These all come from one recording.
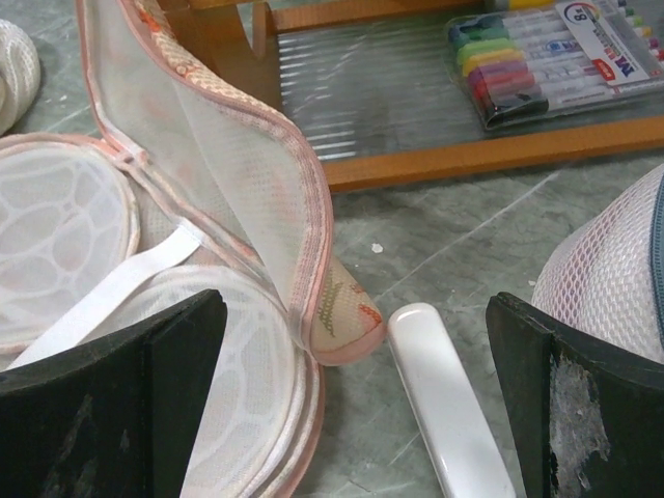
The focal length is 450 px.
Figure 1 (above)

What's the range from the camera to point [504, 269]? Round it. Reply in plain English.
The distance from the camera to point [504, 269] is 27 cm.

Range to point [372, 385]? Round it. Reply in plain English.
The distance from the camera to point [372, 385] is 25 cm.

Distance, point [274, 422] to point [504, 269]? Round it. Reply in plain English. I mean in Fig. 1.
The estimated distance from point [504, 269] to point [274, 422] is 16 cm.

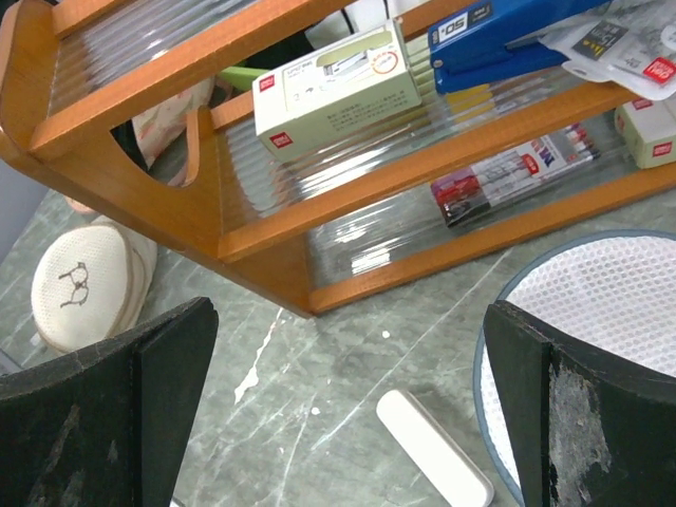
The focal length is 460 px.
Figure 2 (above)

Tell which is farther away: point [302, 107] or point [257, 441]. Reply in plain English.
Between point [302, 107] and point [257, 441], the more distant from the lens is point [257, 441].

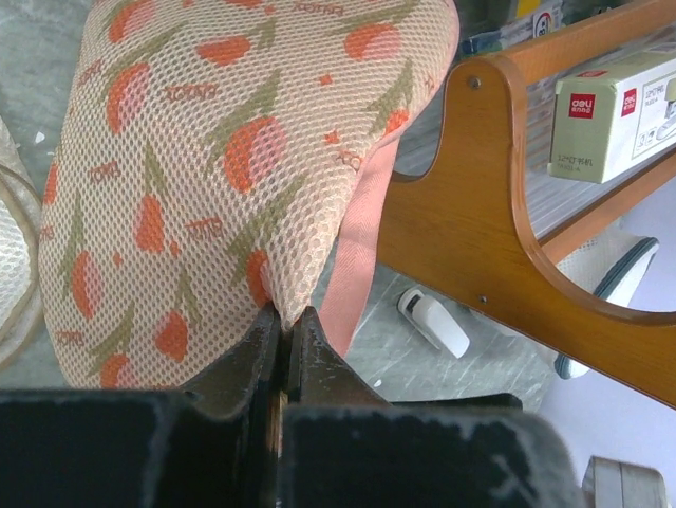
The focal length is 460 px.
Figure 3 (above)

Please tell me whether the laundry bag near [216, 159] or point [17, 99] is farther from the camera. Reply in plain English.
Of the laundry bag near [216, 159] and point [17, 99], the more remote from the camera is point [17, 99].

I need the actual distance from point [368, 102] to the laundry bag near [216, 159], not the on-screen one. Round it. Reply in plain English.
distance from point [368, 102] to the laundry bag near [216, 159] is roughly 5 cm

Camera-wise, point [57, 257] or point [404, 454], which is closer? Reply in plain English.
The nearer to the camera, of point [57, 257] and point [404, 454], is point [404, 454].

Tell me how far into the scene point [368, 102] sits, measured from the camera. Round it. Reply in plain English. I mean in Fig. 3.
The camera is separated from point [368, 102] by 15 cm.

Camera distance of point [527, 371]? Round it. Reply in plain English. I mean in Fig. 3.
The z-distance from the camera to point [527, 371] is 71 cm.

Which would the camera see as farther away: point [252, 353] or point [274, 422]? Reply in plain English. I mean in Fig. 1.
Comparing how far point [252, 353] and point [274, 422] are from the camera, the farther is point [252, 353].

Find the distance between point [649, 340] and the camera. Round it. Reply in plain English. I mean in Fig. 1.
Point [649, 340] has a depth from the camera of 13 cm.

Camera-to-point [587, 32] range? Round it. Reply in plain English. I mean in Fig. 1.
From the lens, point [587, 32] is about 31 cm away.

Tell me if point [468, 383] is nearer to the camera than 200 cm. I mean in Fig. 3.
Yes

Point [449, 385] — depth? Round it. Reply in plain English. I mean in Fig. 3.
Point [449, 385] lies at roughly 59 cm from the camera.

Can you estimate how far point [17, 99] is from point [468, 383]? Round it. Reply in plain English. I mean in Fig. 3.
Taking depth into account, point [468, 383] and point [17, 99] are 57 cm apart.

